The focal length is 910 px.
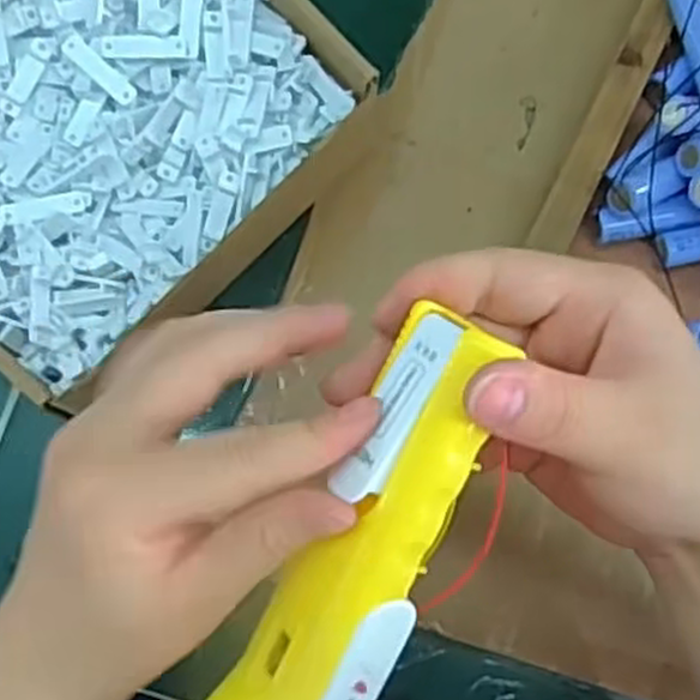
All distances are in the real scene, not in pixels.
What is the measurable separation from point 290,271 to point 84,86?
125 mm

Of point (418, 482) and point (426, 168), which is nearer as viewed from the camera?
point (418, 482)

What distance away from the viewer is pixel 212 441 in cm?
24.9

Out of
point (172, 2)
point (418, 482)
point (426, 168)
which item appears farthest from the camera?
point (426, 168)

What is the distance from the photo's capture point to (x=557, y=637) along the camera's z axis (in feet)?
1.43

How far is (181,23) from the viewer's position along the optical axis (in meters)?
0.43

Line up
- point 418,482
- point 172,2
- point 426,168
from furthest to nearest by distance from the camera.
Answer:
point 426,168 > point 172,2 > point 418,482

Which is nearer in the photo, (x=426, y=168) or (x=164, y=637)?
(x=164, y=637)

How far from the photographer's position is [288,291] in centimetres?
46.7

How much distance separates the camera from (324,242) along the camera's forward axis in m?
0.47

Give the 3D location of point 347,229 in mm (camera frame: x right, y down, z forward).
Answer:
(-1, -61, 476)

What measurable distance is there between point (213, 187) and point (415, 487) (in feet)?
0.73

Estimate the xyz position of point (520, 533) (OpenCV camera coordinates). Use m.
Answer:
(0.084, 0.091, 0.436)

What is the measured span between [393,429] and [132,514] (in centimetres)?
7.5

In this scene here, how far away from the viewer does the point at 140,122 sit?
1.391 ft

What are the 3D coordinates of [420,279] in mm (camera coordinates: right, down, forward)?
(21, -20, 265)

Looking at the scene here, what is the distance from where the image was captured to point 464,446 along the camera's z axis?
0.804 feet

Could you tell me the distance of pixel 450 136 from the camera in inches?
19.21

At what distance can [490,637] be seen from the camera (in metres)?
0.44

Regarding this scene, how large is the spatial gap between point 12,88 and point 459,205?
0.718 feet

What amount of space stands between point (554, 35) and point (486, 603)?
0.30 m

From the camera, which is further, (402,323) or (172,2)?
(172,2)

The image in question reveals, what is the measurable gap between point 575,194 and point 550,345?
8.39 inches
